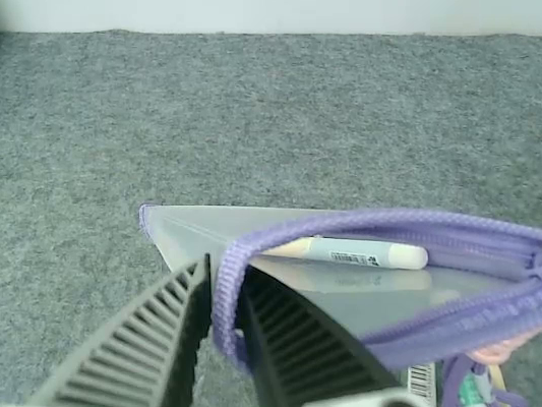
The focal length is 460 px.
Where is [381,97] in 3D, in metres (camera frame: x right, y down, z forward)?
(0.105, -0.101, 0.440)

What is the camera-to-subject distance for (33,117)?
0.388 metres

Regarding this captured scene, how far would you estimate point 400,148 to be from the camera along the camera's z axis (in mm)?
400

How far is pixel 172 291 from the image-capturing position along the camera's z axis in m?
0.115

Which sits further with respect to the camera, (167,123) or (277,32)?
(277,32)

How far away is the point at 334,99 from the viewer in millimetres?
433

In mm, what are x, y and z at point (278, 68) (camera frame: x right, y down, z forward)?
(7, -134, 454)

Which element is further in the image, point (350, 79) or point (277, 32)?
point (277, 32)

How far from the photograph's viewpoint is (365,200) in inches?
14.24

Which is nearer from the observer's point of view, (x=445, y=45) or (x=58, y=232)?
(x=58, y=232)

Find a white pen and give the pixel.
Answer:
(348,252)

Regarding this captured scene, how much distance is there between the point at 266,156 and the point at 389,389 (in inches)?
12.14

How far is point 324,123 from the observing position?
0.412 m

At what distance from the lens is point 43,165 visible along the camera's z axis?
357 mm

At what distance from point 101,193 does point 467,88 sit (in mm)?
355

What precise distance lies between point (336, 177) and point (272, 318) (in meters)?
0.275

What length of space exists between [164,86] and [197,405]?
28.2cm

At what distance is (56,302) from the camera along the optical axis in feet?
0.954
